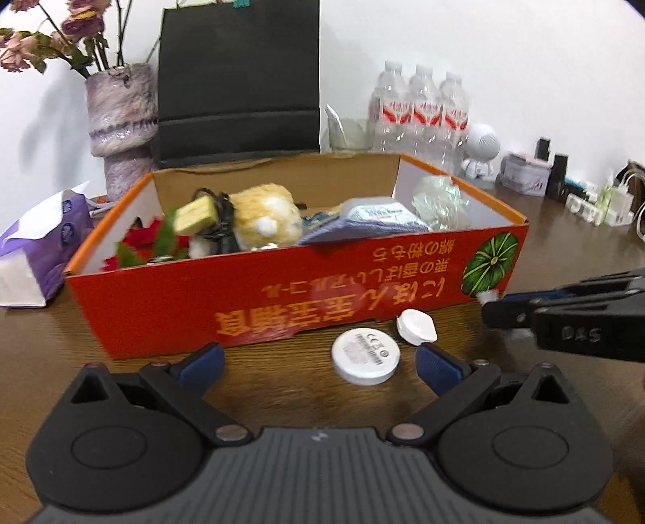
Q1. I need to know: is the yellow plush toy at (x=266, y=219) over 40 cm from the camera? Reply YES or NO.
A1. NO.

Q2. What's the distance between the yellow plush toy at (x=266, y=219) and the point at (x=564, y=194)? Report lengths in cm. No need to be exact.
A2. About 70 cm apart.

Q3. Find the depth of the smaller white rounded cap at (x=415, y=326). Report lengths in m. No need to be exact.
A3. It's 0.19 m away.

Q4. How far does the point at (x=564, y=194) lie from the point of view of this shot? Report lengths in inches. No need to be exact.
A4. Maybe 20 in.

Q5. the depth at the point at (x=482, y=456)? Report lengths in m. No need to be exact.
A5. Looks like 0.05 m.

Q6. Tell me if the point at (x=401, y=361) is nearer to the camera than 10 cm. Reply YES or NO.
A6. NO.

